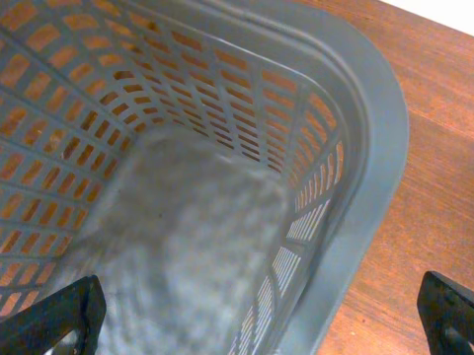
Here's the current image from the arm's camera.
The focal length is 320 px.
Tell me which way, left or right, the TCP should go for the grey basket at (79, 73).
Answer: Left
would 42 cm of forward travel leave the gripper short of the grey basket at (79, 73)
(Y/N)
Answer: N
